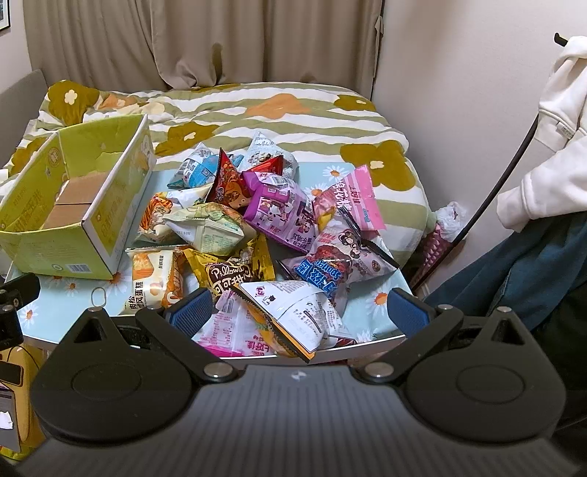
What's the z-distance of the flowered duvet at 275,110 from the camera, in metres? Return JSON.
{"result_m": 1.081}
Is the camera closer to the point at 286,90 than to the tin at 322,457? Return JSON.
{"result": null}
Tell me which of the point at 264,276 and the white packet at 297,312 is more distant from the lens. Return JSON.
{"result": "point at 264,276"}
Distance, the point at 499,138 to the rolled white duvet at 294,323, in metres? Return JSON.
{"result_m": null}
